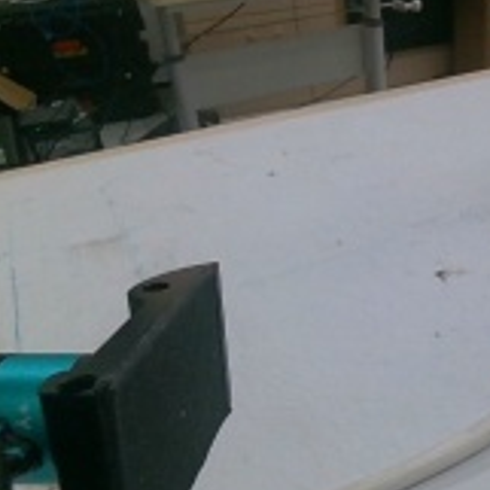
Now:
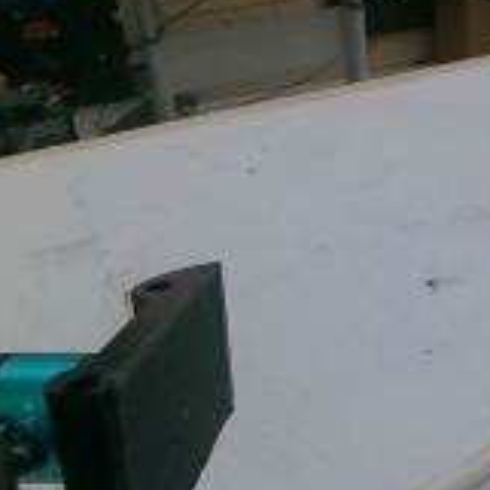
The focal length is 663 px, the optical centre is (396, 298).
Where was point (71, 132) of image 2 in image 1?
[98, 146]
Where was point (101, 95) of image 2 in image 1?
[127, 111]
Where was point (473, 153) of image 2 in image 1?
[483, 156]
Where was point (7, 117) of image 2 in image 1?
[37, 132]
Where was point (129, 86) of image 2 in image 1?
[154, 103]
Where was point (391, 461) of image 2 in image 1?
[399, 430]
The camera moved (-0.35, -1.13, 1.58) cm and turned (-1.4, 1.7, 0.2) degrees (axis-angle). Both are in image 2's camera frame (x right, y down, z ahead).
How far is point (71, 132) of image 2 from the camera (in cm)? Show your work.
Match in image 1: (98, 146)
Lens distortion: small
Corrected for the turn = (98, 146) rotated by (1.4, -1.7, -0.2) degrees = (72, 128)
Shift in y = 128 - 132 = -4 px, too small to triangulate
Estimated depth: about 152.3 cm
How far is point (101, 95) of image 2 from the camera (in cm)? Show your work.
Match in image 1: (127, 111)
Lens distortion: small
Corrected for the turn = (127, 111) rotated by (1.4, -1.7, -0.2) degrees = (101, 92)
Shift in y = 92 - 95 = -3 px, too small to triangulate
Estimated depth: about 248.1 cm
